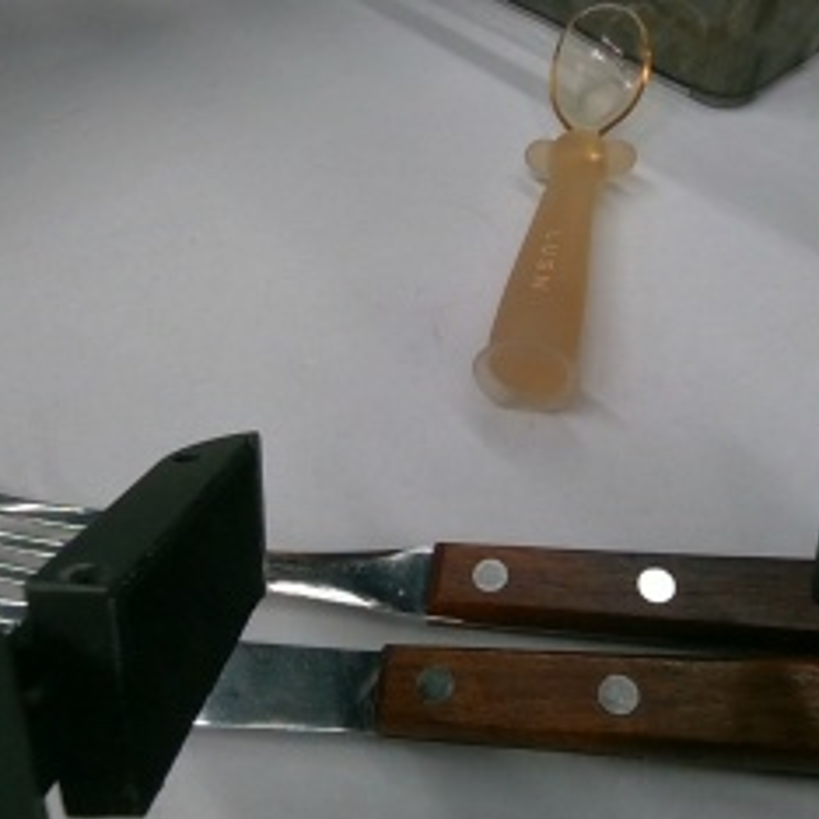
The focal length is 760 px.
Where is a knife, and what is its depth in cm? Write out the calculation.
Pixel: (761, 712)
Opposite edges: (577, 751), (582, 656)
Apparent size = √((582 - 577)² + (751 - 656)²) = 95 px
Actual size ≈ 1.3 cm
Depth = focal length · actual size / apparent size = 760 · 1.3 / 95 = 10.4 cm
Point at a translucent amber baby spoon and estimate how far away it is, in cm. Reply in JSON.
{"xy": [603, 57], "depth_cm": 22.6}
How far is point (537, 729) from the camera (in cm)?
11.0
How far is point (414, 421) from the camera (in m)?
0.15
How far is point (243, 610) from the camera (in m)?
0.09
